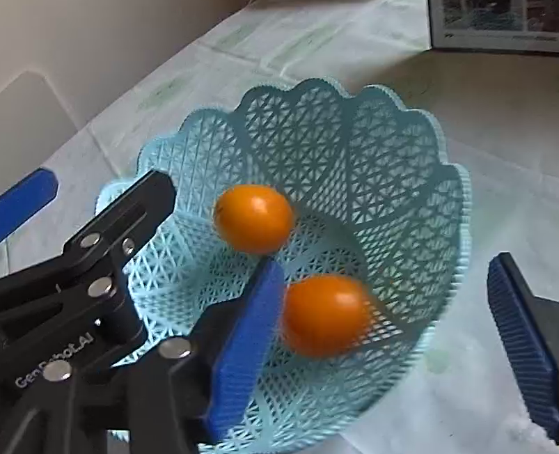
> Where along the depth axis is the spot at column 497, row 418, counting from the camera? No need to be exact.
151 mm
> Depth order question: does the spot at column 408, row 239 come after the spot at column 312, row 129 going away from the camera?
no
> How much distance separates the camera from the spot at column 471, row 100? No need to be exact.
268 mm
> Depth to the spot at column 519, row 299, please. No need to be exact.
88 mm
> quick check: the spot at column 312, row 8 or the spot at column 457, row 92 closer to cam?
the spot at column 457, row 92
